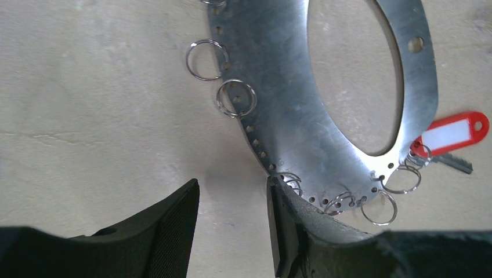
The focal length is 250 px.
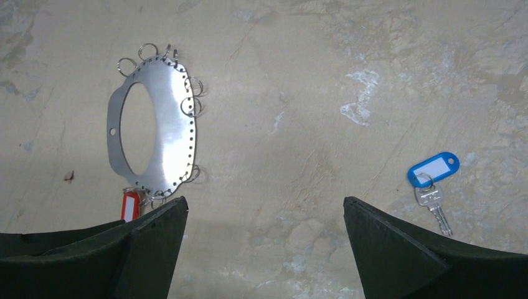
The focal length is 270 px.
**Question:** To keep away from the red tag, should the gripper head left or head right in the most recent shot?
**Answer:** right

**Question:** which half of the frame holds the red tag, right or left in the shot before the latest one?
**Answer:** right

